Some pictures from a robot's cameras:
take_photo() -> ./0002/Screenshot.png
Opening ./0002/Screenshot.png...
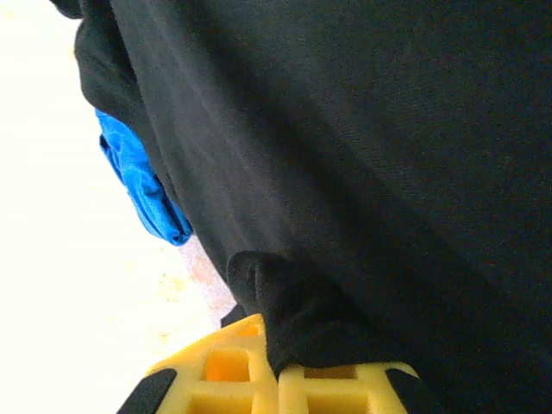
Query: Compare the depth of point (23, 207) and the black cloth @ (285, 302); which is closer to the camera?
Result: The black cloth @ (285, 302)
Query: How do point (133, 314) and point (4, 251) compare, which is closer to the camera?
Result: Point (4, 251)
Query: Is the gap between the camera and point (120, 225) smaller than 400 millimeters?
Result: No
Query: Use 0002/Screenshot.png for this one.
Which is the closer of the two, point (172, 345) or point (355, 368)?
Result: Point (355, 368)
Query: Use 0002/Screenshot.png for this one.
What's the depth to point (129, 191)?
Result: Roughly 374 millimeters
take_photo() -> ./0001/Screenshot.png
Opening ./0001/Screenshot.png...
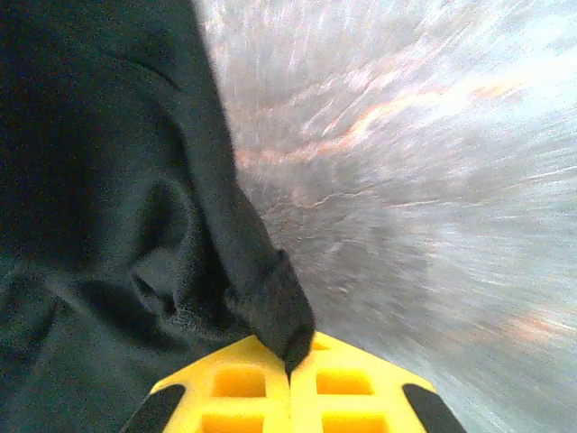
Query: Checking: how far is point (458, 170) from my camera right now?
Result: Roughly 151 millimeters
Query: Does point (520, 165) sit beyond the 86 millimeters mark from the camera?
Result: Yes
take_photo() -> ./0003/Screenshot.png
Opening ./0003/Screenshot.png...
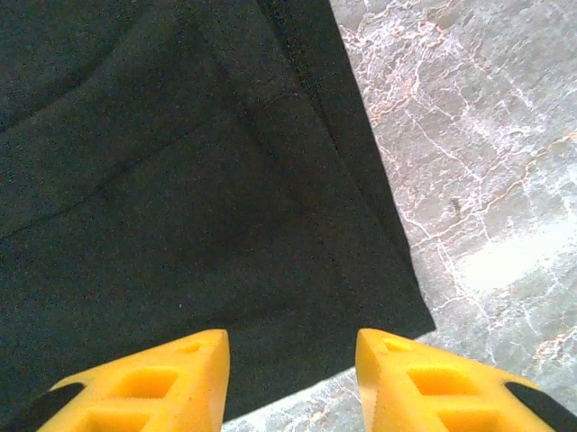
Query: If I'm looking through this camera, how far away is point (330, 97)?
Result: Roughly 132 millimeters
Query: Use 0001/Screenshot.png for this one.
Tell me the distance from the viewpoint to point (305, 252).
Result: Roughly 174 millimeters
